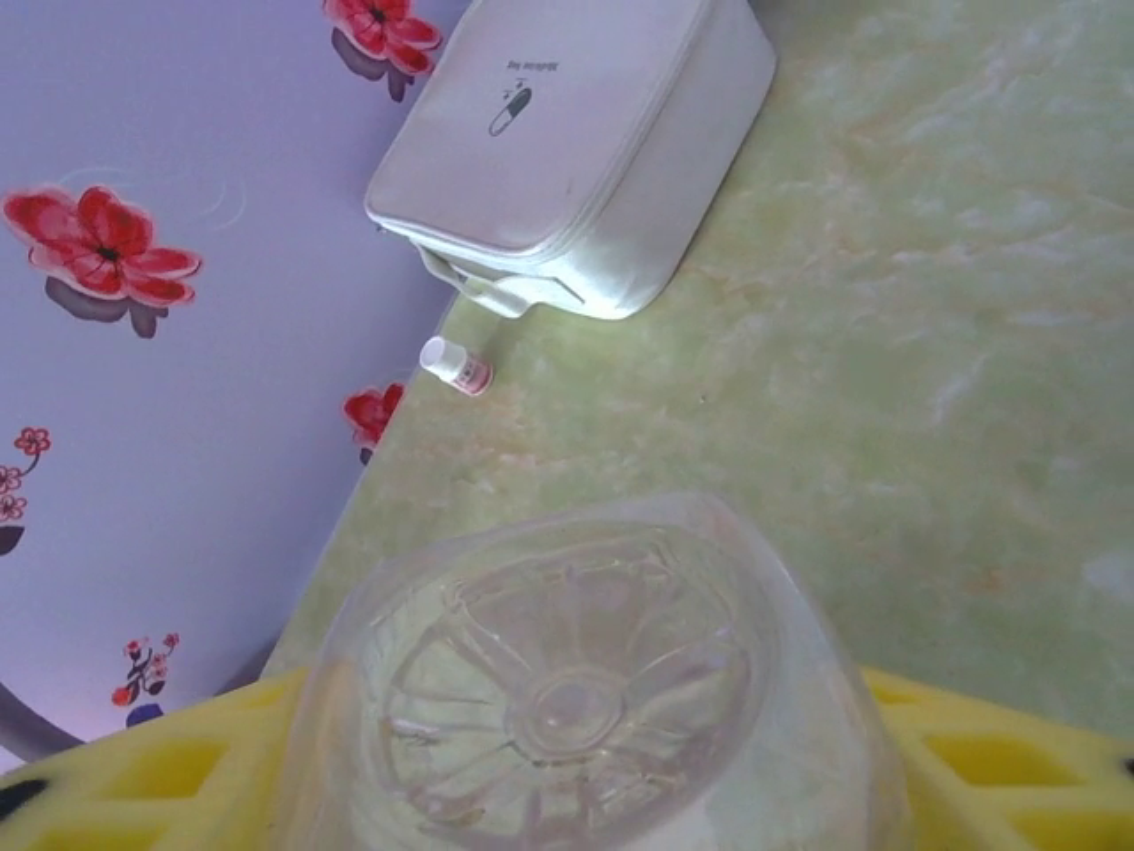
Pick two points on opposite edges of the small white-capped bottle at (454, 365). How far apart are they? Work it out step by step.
Physical span: about 5.5 cm
Edges: (424, 347), (488, 385)
Span in pixels = sqrt((488 - 424)^2 + (385 - 347)^2) = 74 px
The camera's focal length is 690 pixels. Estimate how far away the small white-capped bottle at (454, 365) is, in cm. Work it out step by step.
Depth = focal length * physical span / span in pixels = 690 * 5.5 / 74 = 51.3 cm
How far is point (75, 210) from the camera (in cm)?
45.5
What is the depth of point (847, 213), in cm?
38.8
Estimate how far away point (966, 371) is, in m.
0.321
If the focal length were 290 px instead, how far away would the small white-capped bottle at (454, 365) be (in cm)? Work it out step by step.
Depth = focal length * physical span / span in pixels = 290 * 5.5 / 74 = 21.6 cm
